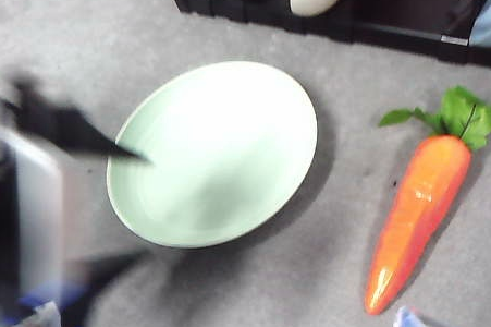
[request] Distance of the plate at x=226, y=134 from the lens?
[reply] Approx. 474 millimetres
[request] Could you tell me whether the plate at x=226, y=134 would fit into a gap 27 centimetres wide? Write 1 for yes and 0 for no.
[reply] 1
